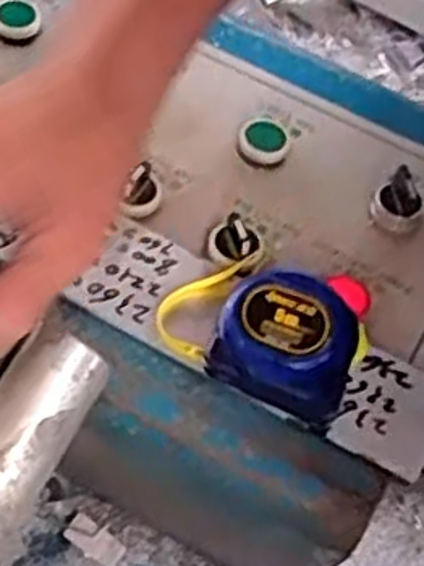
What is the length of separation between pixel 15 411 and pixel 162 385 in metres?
0.110

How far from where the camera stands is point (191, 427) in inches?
18.09

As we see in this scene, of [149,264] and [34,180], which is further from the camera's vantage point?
[149,264]

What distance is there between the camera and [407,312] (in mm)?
508

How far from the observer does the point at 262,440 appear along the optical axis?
0.458 metres

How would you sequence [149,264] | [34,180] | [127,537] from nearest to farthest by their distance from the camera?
[34,180] → [149,264] → [127,537]

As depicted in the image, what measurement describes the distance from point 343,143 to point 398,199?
2.39 inches

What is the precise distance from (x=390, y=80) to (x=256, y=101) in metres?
0.973

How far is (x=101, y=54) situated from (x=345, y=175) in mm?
227

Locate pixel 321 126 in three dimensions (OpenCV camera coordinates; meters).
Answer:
(0.064, -0.091, 0.578)

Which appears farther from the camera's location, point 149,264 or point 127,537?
point 127,537

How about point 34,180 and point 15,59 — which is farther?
point 15,59

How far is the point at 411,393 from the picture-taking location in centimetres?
47.3

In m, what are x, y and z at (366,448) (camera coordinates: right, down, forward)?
(0.073, 0.079, 0.455)

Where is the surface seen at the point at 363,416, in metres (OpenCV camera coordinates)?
(0.073, 0.064, 0.463)

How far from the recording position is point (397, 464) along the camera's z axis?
45.1cm

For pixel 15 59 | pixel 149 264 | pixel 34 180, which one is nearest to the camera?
pixel 34 180

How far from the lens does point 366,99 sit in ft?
1.969

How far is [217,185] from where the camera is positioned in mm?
546

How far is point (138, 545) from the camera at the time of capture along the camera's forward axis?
794mm

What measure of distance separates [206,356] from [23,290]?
11.9 centimetres

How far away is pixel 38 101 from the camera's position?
359 mm

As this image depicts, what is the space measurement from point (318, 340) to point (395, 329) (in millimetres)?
68
